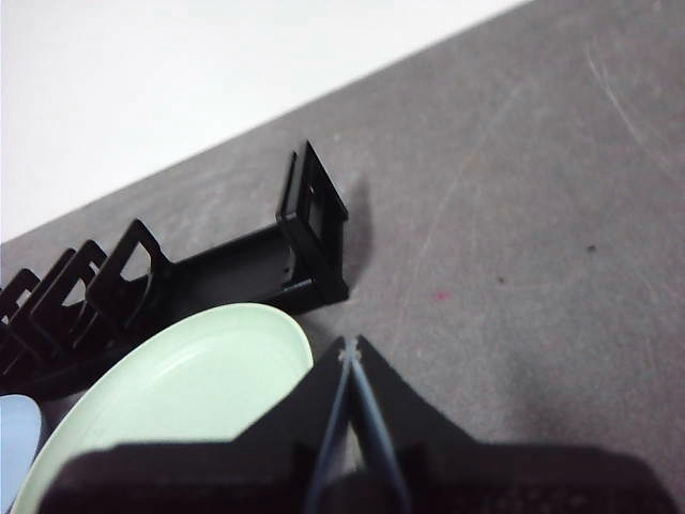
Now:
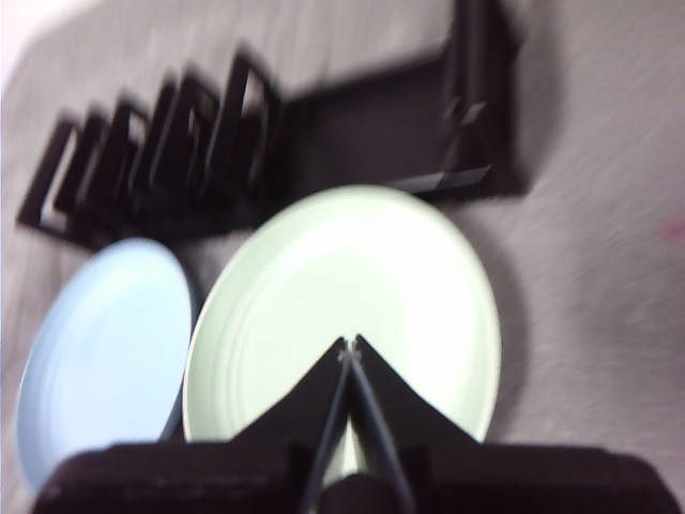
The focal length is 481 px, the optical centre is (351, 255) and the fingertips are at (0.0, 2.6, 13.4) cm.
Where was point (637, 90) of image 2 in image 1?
[415, 229]
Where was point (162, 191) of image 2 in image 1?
[40, 329]
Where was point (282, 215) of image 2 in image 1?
[156, 333]
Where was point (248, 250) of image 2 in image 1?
[123, 361]
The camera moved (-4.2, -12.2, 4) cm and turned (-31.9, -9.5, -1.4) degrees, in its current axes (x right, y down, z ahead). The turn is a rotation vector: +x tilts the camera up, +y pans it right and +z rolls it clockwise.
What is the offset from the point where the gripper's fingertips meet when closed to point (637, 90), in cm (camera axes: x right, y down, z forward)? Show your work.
In image 1: (415, 229)
Lens distortion: small
Corrected for the turn = (415, 229) rotated by (31.9, 9.5, 1.4) degrees = (530, -88)
Parallax in y = -88 - 90 = -178 px
Pixels from centre = -88 - 255 = -343 px
Depth = (focal length · move down - pixels from centre · move ahead) / parallax = (481 · (-12.2) - (-343) · 4) / (-178) = (-5868.2 - (-1372)) / (-178) = -4496.2 / (-178) = 25.3 cm
Right of the camera = (x - centre x) · depth / focal length = (637 - 351) · 25.3 / 481 = 15.0 cm
Down from the camera = (y - centre y) · depth / focal length = (90 - 255) · 25.3 / 481 = -8.7 cm
From the fingertips = (right, down, depth) - fingertips = (15.0, -8.7, 25.3) - (0.0, 2.6, 13.4) = (15.0, -11.3, 11.9) cm
Would closing now pinch that exact spot? no
